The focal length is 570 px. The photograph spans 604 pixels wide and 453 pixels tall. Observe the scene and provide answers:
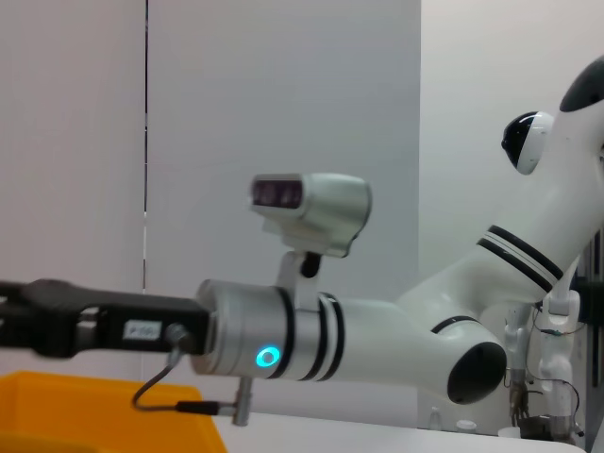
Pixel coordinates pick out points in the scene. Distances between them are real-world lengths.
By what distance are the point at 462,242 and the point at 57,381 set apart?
7.397 ft

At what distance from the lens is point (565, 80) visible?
241.7 cm

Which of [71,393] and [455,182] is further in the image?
[455,182]

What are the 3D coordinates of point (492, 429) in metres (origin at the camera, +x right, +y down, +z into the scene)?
(0.899, 0.923, 2.660)

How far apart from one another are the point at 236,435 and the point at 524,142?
1656mm

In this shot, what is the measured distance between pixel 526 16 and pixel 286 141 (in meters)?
2.03

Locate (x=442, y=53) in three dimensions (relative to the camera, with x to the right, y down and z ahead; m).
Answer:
(0.638, -0.767, 2.529)

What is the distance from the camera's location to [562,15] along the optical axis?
2.41 metres

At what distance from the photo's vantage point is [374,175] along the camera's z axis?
0.80 meters

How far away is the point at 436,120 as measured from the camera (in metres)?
2.56

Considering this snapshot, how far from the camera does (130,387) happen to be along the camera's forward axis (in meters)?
0.50

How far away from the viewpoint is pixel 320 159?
0.82 metres

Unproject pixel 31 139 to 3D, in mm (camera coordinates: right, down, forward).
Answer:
(-292, -99, 643)

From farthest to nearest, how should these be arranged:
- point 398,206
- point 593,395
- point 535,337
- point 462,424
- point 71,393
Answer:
point 462,424
point 535,337
point 593,395
point 398,206
point 71,393

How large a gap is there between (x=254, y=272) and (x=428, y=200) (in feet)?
6.17

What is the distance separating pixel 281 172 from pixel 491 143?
1.92 metres

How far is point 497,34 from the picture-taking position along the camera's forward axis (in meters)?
2.46

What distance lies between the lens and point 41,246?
0.66 m

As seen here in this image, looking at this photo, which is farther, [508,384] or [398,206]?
[508,384]

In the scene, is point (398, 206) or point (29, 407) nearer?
point (29, 407)

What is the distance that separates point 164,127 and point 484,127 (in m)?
1.96

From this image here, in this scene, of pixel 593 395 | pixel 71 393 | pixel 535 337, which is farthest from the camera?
pixel 535 337

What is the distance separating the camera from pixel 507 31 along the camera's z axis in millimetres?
2454
